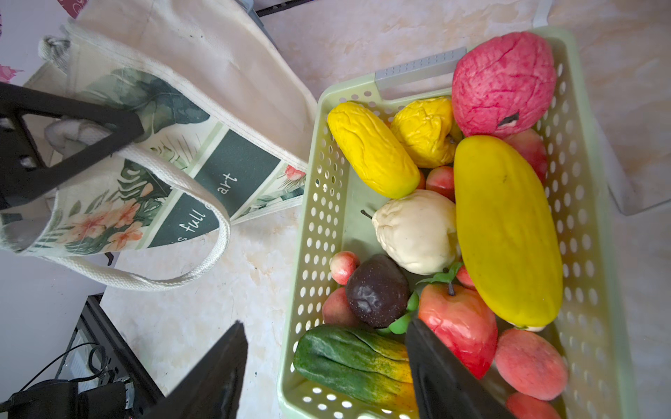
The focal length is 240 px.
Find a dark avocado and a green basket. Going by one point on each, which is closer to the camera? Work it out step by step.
Dark avocado: at (376, 290), depth ~ 20.2 cm
Green basket: at (588, 330), depth ~ 14.2 cm
Comparison: 14.2 < 20.2
Closer: green basket
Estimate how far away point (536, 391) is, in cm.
15.9
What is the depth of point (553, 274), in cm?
14.2
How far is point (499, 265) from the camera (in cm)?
14.7
